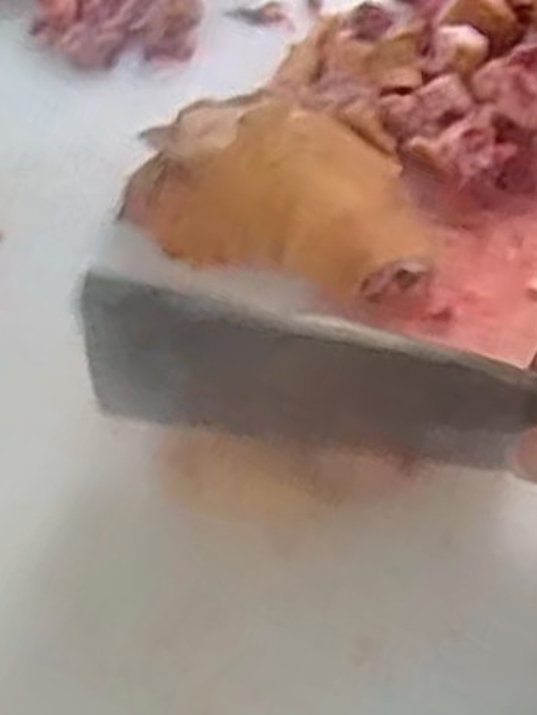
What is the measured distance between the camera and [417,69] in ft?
2.263

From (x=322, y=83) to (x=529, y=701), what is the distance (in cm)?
36.1

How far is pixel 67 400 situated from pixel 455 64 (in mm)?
291

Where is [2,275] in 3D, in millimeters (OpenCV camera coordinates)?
(-142, -44, 660)

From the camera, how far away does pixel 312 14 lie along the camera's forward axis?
0.755m

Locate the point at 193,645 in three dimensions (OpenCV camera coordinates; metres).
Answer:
(-0.032, 0.127, 0.545)

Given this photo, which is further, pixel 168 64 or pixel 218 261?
pixel 168 64

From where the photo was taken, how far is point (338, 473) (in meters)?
0.581

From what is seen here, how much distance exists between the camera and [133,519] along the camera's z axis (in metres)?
0.570

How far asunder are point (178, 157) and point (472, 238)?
167mm

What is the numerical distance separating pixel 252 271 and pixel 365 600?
186 mm

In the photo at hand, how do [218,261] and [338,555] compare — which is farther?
[218,261]

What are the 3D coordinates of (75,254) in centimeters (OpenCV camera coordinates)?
(-10.5, -5.7, 66.5)

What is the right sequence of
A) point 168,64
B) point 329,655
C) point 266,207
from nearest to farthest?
point 329,655 < point 266,207 < point 168,64

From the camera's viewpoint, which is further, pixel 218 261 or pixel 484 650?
pixel 218 261

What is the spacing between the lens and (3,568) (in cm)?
56.2

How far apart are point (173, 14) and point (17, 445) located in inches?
11.78

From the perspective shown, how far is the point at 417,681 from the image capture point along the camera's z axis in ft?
1.778

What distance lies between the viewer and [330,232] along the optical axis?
63.7 centimetres

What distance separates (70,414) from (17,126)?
0.675 feet

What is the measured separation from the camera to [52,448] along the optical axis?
59.2 centimetres

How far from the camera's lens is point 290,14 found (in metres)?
0.752

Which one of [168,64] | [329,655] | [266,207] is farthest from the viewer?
[168,64]
